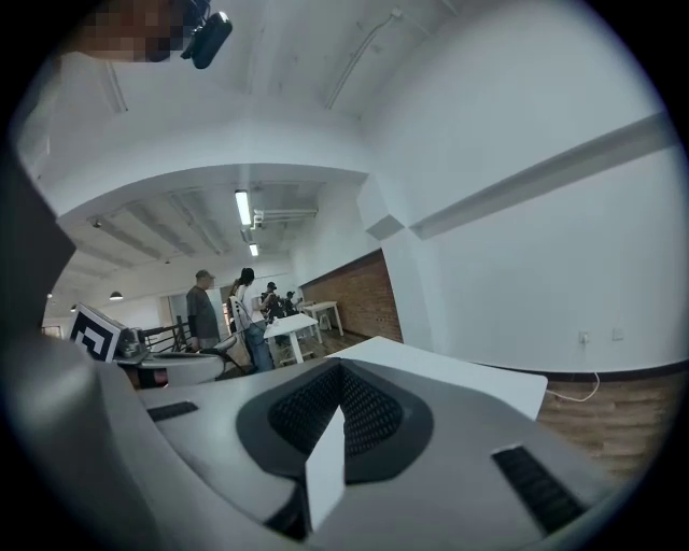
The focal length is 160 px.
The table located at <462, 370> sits 15 in from the camera.
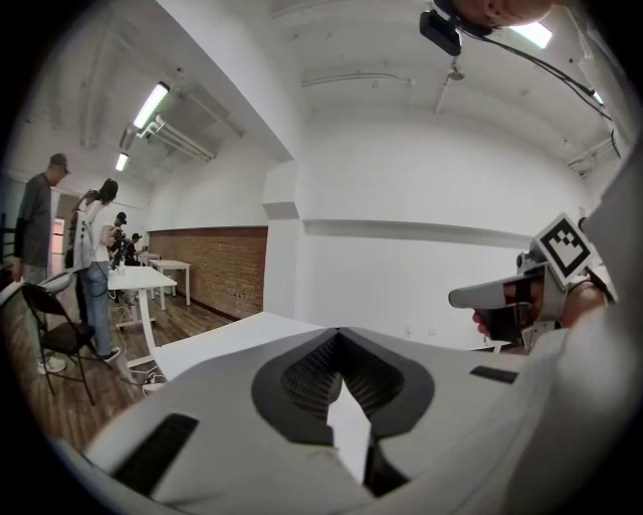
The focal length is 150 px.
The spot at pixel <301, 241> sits 62 in from the camera.
